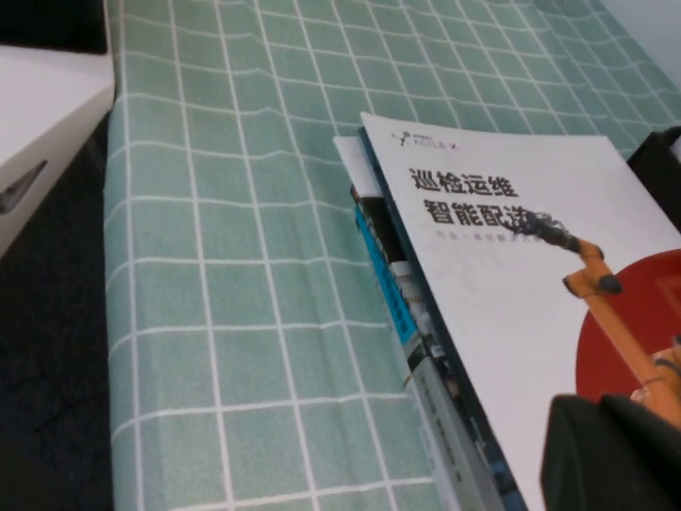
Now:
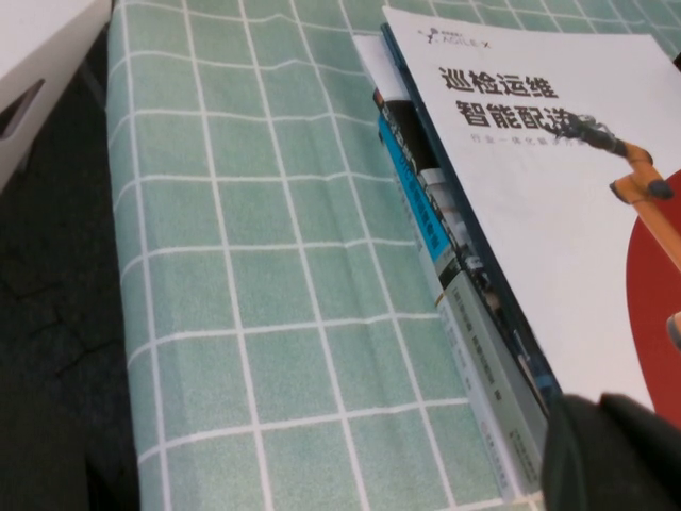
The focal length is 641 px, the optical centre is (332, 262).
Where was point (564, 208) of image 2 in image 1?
[521, 300]
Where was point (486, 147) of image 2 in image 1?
[450, 243]
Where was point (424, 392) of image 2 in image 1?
[390, 471]
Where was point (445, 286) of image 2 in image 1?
[412, 369]
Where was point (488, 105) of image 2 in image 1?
[453, 204]
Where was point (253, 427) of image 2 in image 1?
[228, 503]
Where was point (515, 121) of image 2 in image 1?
[477, 219]
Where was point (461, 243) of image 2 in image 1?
[425, 332]
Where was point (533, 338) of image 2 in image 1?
[488, 424]
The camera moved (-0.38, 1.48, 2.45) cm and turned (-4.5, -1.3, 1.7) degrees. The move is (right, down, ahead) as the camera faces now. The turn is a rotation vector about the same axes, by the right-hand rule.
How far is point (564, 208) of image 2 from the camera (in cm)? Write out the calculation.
Same point in image 1: (521, 300)
Lens distortion: small
Corrected for the turn = (521, 300) rotated by (4.5, 1.3, -1.7) degrees = (537, 244)
Disparity in y = 244 - 208 = 36 px
Pixels from centre = 244 - 262 = -18 px
Depth = (focal length * move down - pixels from centre * move ahead) / disparity = (641 * 1.48 - (-18) * 2.45) / 36 = (948.68 - (-44.1)) / 36 = 992.78 / 36 = 27.6 cm
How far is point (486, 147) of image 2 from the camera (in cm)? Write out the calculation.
Same point in image 1: (450, 243)
Lens distortion: small
Corrected for the turn = (450, 243) rotated by (4.5, 1.3, -1.7) degrees = (464, 188)
Disparity in y = 188 - 147 = 41 px
Pixels from centre = 188 - 262 = -74 px
Depth = (focal length * move down - pixels from centre * move ahead) / disparity = (641 * 1.48 - (-74) * 2.45) / 41 = (948.68 - (-181.3)) / 41 = 1129.98 / 41 = 27.6 cm
